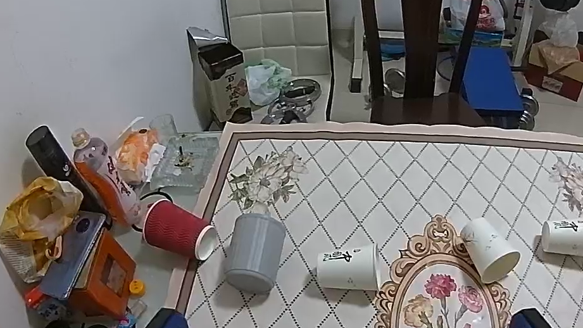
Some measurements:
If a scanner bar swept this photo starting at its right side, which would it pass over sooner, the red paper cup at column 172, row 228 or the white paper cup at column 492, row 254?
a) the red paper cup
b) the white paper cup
b)
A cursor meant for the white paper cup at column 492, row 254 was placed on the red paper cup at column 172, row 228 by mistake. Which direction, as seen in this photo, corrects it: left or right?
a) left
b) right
b)
